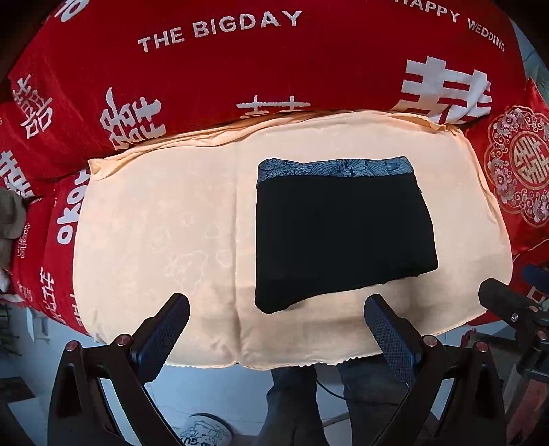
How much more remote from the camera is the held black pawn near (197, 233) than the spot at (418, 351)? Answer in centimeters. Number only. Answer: held black pawn not visible
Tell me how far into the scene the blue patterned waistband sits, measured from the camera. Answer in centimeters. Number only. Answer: 30.5
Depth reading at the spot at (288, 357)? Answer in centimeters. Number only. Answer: 29.5
